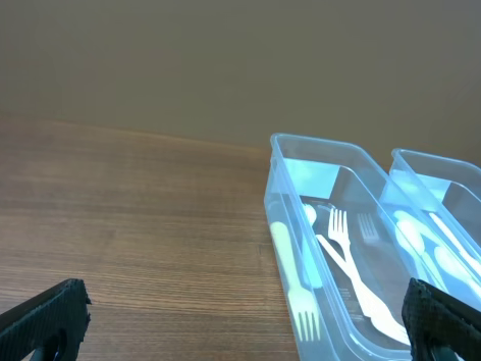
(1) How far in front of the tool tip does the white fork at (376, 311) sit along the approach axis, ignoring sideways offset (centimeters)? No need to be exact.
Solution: 17 centimeters in the pointing direction.
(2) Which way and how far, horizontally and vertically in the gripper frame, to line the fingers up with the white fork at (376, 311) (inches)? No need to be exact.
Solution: The alignment correction needed for the white fork at (376, 311) in gripper coordinates is 5 inches to the right and 8 inches down.
